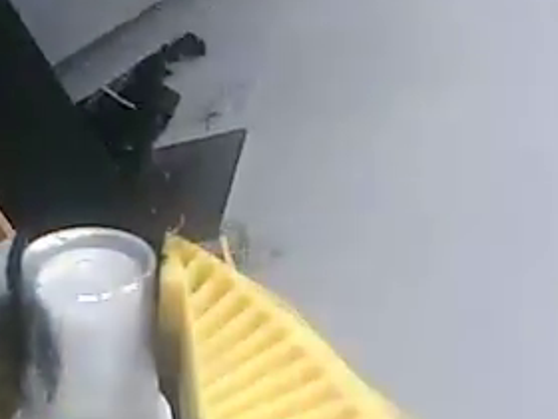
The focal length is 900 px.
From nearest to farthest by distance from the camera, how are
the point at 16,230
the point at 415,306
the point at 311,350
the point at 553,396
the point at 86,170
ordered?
the point at 311,350, the point at 16,230, the point at 86,170, the point at 553,396, the point at 415,306

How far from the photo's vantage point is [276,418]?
9.7 cm

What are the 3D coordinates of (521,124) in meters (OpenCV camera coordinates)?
(0.283, -0.102, 1.122)

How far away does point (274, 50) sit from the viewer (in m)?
1.453

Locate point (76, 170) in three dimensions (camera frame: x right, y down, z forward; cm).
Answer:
(-12.3, -2.3, 54.2)

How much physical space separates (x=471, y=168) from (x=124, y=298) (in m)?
1.036

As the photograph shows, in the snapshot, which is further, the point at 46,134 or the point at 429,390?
the point at 429,390

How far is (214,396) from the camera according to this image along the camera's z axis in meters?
0.100

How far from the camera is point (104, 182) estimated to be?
569 mm

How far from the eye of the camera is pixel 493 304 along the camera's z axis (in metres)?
0.995

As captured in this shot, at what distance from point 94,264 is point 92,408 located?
0.019 m

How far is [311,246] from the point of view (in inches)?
46.42

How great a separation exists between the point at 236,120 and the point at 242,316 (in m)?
1.298

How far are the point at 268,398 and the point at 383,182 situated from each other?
109.5 centimetres

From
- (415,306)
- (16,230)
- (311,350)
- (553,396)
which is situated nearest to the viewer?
(311,350)

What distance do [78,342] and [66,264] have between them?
1.1 cm

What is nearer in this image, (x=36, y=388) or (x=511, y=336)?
(x=36, y=388)

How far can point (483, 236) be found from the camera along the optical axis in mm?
1053

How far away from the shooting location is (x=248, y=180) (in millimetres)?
1296

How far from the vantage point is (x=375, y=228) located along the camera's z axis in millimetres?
1148

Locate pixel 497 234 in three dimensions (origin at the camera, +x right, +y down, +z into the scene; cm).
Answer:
(23.6, 2.6, 104.4)

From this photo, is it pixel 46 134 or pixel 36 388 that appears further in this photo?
pixel 46 134

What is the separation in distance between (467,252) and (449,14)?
0.403 metres
